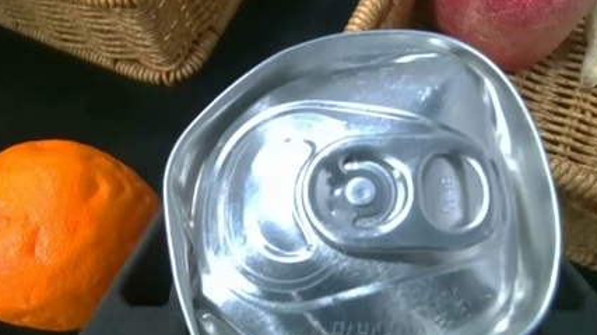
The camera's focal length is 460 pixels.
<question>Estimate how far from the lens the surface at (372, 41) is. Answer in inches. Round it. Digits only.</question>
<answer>3</answer>
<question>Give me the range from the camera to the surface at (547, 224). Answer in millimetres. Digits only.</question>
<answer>72</answer>
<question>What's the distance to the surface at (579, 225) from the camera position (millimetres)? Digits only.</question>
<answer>159</answer>
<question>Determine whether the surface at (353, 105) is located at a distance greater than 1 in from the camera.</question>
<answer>yes</answer>
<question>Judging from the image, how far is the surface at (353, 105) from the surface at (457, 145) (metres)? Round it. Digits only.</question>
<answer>0.02</answer>
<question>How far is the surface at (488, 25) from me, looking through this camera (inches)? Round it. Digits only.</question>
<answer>7</answer>
